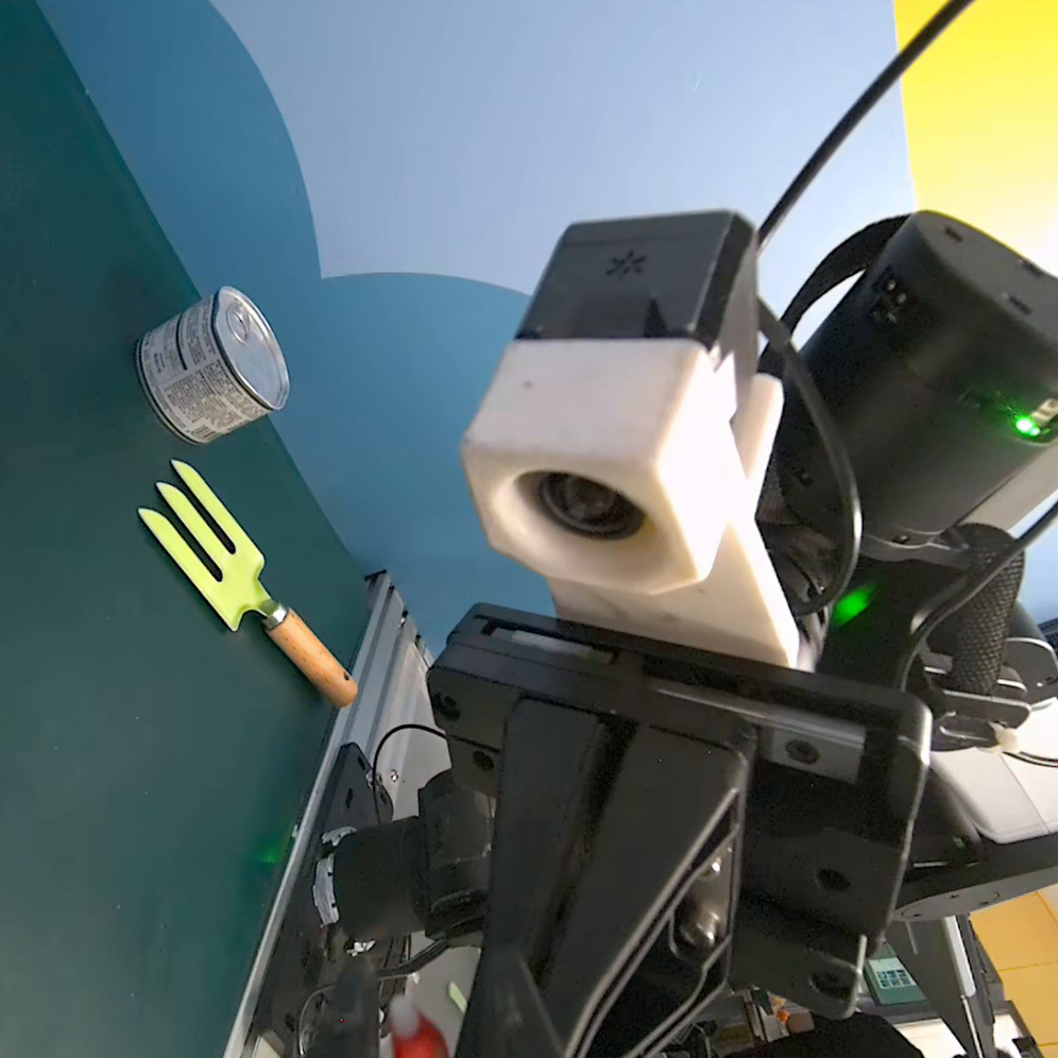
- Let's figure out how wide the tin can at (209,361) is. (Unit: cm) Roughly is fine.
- 9cm
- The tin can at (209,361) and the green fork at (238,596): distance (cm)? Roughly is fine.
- 13cm
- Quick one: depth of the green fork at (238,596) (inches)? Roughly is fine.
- 17in
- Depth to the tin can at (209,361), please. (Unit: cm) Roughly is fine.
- 41cm
